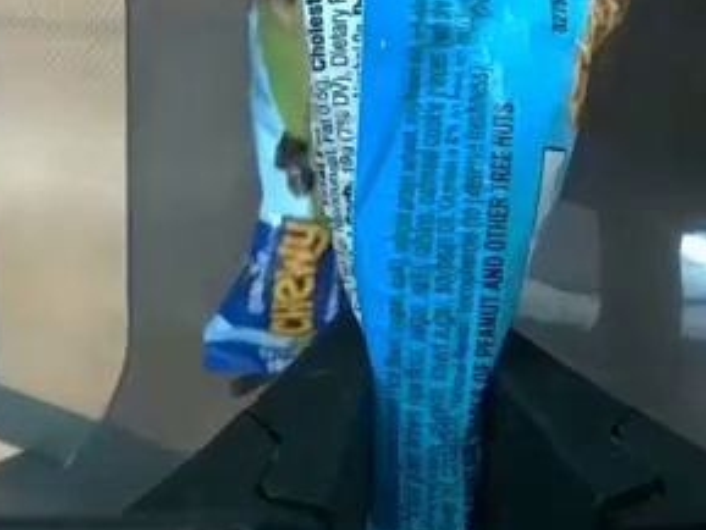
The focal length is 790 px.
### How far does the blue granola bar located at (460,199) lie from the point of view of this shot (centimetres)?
about 8.4 centimetres

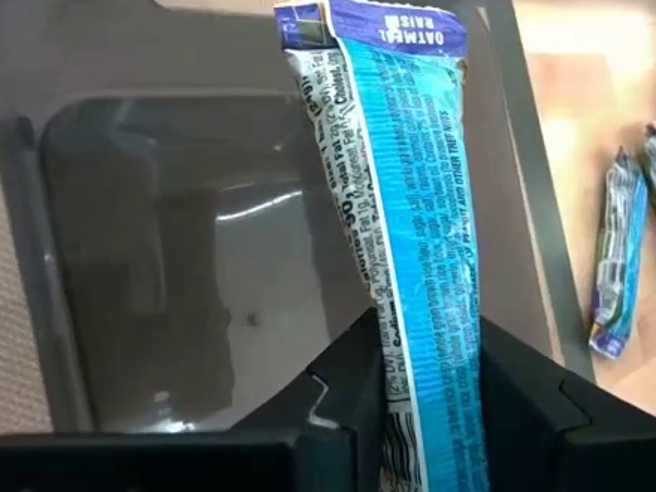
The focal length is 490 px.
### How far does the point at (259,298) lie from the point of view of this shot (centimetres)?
about 19.4 centimetres

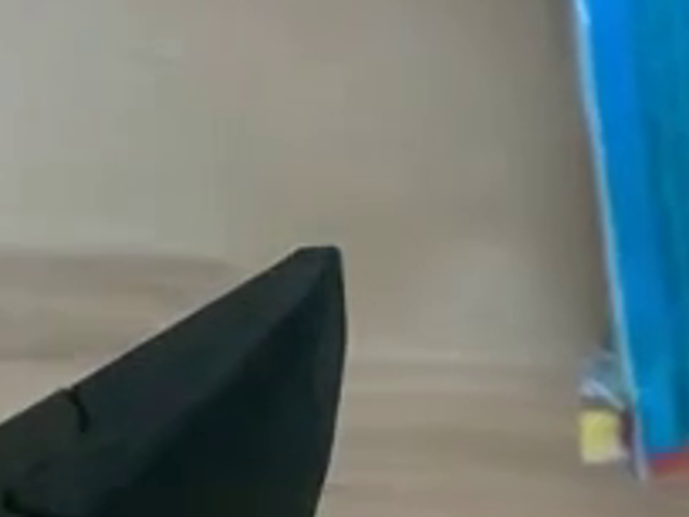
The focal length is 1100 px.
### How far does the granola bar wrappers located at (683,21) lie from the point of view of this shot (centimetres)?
about 11.6 centimetres

